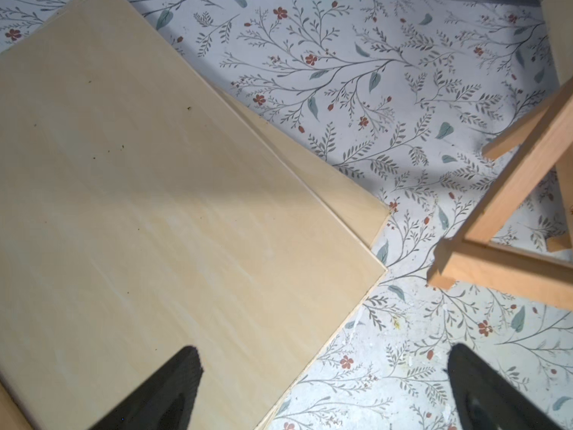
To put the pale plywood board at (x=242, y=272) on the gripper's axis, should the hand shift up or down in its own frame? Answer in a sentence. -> To aim directly at the pale plywood board at (x=242, y=272), the end effector must shift, in its own frame, down.
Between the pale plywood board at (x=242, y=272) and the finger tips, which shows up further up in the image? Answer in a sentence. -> The pale plywood board at (x=242, y=272) is further up in the image.
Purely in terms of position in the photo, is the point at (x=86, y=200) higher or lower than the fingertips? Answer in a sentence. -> The point at (x=86, y=200) is higher in the photo.
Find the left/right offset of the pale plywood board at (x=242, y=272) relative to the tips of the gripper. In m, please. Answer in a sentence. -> Taken left-right from the claw, the pale plywood board at (x=242, y=272) is located 0.076 metres to the left.
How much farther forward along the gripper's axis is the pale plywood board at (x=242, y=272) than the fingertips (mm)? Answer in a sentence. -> Along the tool axis, the pale plywood board at (x=242, y=272) sits beyond the tool tip by 133 millimetres.
